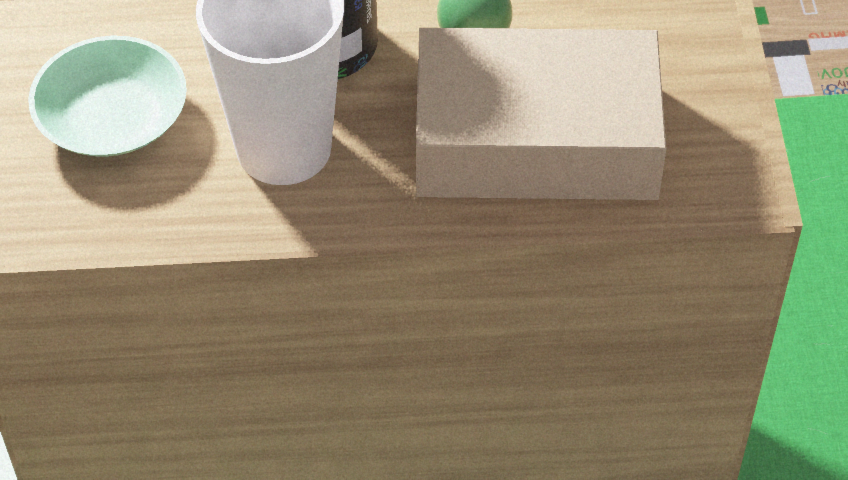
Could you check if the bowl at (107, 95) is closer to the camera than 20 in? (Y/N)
N
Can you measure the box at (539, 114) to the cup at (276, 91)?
5.6 in
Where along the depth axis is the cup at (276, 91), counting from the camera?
37.4 in
